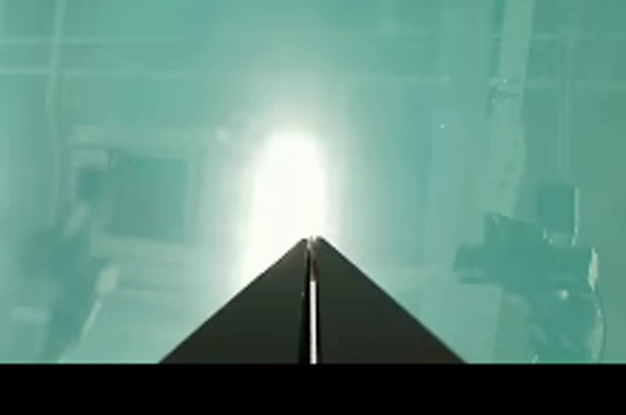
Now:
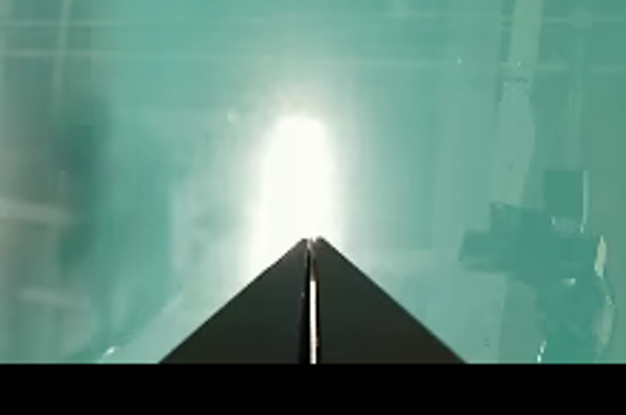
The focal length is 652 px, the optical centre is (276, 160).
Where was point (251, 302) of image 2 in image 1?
on the gripper
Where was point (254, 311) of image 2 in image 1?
on the gripper
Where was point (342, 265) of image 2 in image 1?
on the gripper
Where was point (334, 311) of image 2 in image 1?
on the gripper
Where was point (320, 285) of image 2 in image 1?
on the gripper
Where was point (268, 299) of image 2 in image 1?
on the gripper
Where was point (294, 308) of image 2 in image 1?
on the gripper
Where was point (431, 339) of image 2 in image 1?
on the gripper
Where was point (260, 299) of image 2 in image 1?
on the gripper
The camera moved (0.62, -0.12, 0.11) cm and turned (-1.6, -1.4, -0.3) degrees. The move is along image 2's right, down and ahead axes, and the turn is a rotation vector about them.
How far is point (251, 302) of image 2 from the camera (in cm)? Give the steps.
Same point in image 1: it moves with the camera, so can't triangulate
Depth ≈ 12.8 cm
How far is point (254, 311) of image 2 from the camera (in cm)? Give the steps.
Same point in image 1: it moves with the camera, so can't triangulate
Depth ≈ 12.3 cm
